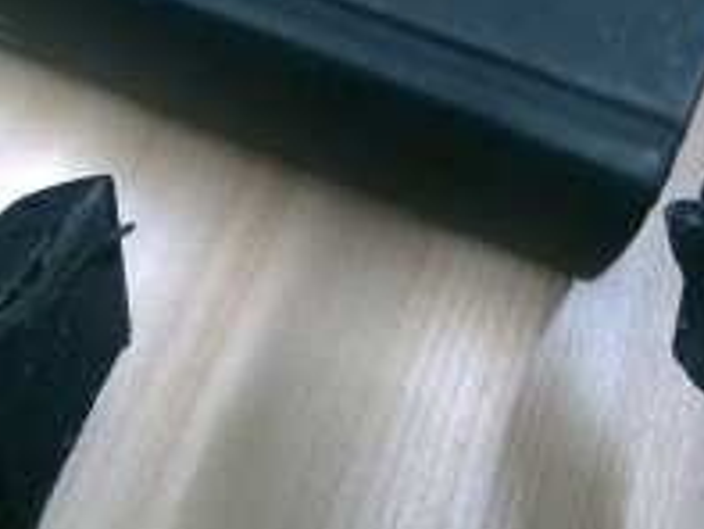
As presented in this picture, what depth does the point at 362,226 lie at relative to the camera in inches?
5.31

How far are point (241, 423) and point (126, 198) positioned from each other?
4.5 cm

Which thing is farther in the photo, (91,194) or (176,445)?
(176,445)

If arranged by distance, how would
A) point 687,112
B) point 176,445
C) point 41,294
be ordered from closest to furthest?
point 41,294, point 687,112, point 176,445

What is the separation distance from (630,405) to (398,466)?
0.127 feet

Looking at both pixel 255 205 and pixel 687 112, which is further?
pixel 255 205

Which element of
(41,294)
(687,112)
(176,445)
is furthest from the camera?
(176,445)

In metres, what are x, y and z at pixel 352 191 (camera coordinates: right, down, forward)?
(0.000, -0.013, 0.136)

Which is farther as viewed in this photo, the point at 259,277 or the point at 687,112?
the point at 259,277

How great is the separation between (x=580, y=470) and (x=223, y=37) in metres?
0.08

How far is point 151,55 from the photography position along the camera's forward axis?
120 millimetres

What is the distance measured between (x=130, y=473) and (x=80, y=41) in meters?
0.07

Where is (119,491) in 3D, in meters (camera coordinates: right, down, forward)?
(-0.035, 0.034, 0.118)

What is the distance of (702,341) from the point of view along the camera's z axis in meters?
0.10

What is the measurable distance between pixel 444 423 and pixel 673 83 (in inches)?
2.37

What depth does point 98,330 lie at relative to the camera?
0.09m

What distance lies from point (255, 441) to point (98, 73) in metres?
0.07

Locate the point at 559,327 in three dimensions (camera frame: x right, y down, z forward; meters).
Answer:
(0.034, 0.010, 0.129)

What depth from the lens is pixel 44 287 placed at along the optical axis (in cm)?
7.7

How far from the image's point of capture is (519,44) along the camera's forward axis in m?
0.10

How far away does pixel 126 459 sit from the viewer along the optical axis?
0.12 metres

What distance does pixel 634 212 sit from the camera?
101 mm

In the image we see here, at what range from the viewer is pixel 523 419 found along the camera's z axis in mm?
123
